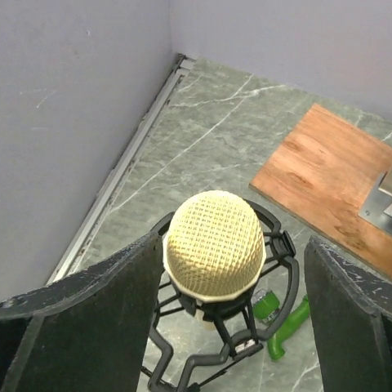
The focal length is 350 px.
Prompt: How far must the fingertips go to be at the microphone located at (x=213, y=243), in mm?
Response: ~9 millimeters

